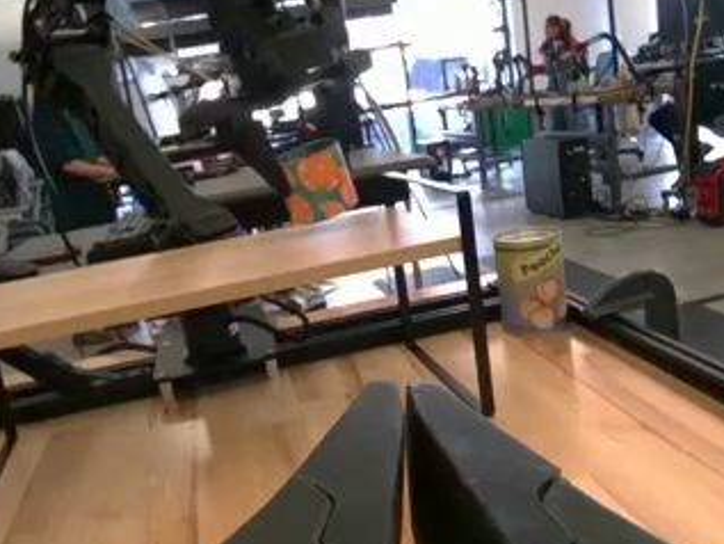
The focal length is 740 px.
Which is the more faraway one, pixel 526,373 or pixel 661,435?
pixel 526,373

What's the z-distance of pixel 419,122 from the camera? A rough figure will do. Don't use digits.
five hundred twenty centimetres

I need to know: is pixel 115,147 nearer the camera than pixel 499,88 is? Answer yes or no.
yes

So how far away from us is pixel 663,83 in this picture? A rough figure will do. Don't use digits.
four hundred fifty-three centimetres

